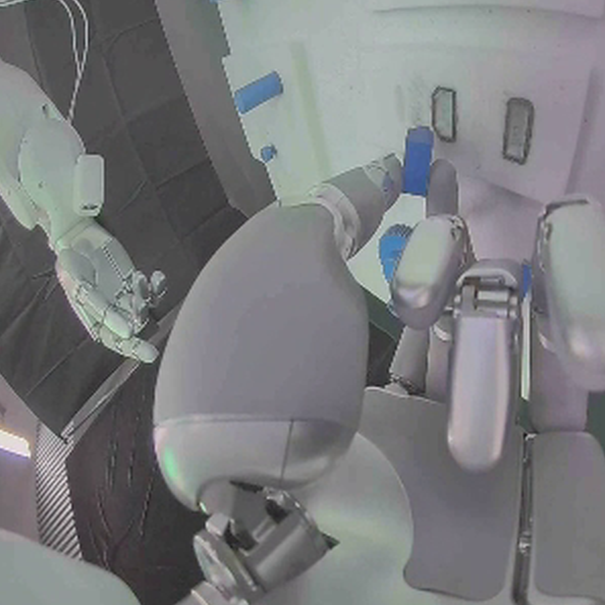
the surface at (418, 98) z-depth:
114 millimeters
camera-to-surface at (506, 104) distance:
78 millimeters
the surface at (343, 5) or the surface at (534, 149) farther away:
the surface at (343, 5)
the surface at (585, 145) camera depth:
62 millimeters
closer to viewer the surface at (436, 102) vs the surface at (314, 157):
the surface at (436, 102)
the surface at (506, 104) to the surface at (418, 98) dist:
48 millimeters
